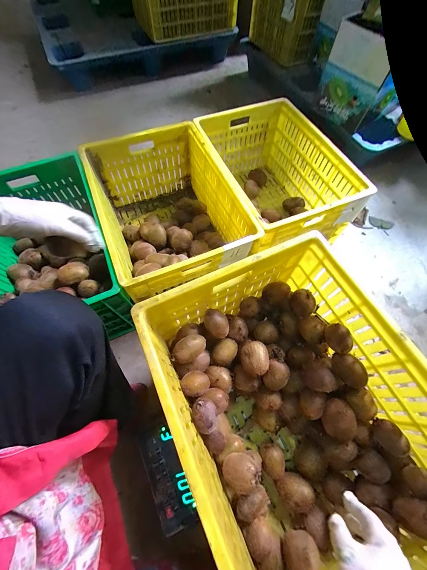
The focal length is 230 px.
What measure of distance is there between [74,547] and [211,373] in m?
0.332

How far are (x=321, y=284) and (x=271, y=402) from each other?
24.6 centimetres

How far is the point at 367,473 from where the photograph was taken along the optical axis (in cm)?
40.5

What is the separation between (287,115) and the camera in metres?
0.836

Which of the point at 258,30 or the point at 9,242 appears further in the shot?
the point at 258,30

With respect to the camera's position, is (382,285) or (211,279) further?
(382,285)

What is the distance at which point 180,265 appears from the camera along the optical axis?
51.1 cm

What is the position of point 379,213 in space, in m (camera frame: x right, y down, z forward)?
(0.668, -0.287, 0.937)

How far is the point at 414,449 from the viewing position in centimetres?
38.9

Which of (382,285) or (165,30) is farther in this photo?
(165,30)

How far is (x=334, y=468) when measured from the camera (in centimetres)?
43.8

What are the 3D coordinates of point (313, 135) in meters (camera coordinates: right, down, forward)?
(0.330, -0.493, 0.768)

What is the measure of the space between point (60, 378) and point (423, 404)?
20.15 inches

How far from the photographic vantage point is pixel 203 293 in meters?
0.400

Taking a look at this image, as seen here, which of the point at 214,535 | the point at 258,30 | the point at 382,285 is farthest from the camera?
the point at 258,30

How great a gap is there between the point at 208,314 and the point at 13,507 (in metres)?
0.363

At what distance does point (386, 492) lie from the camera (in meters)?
0.394

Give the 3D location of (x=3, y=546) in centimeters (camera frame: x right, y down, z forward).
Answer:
(-21.3, 26.5, 23.6)

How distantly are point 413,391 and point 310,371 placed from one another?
14.6 centimetres

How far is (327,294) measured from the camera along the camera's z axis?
442 mm

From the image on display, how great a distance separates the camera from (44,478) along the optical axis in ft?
0.979

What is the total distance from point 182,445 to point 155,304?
0.188 metres

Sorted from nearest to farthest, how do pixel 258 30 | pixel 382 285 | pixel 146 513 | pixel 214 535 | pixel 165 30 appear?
pixel 214 535 < pixel 146 513 < pixel 382 285 < pixel 258 30 < pixel 165 30
